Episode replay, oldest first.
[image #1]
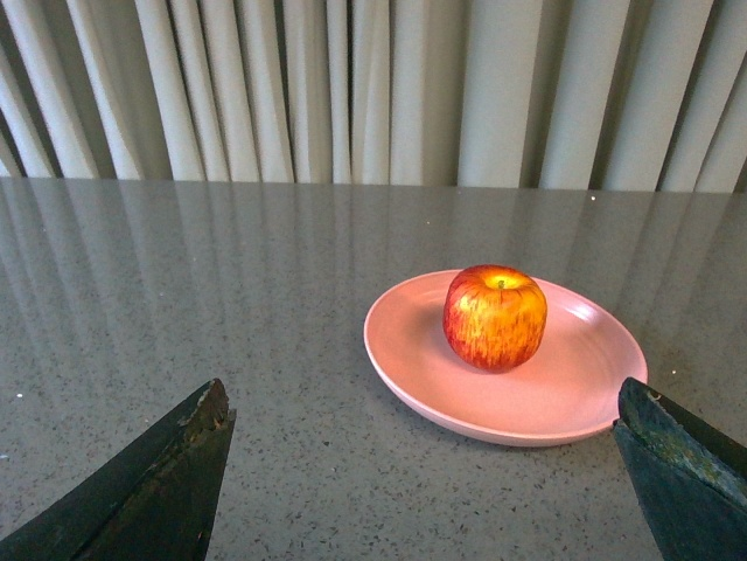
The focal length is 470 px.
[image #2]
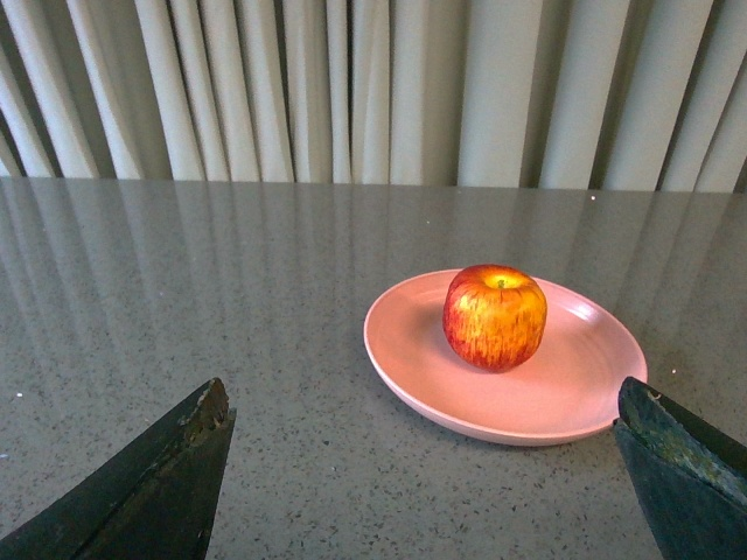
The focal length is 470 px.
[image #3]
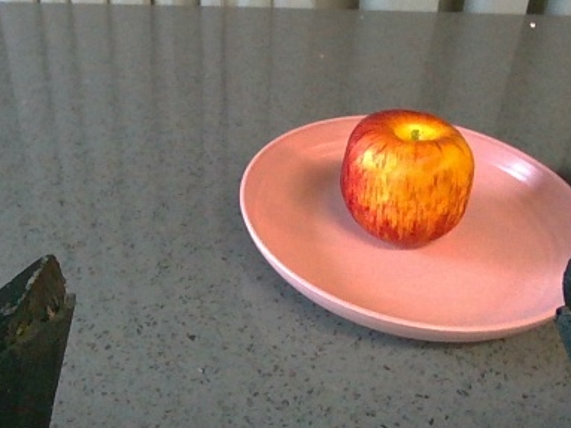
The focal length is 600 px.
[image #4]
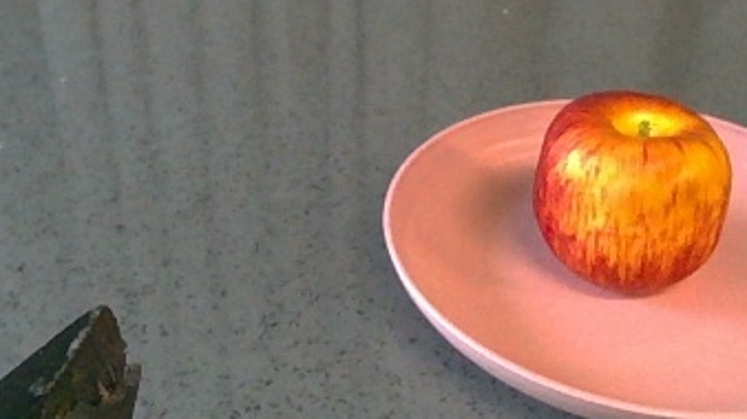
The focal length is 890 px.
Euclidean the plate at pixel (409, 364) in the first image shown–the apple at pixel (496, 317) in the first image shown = 3 in
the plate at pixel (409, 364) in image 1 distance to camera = 13 in
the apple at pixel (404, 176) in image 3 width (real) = 3 in
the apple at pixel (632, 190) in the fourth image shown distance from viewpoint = 12 in
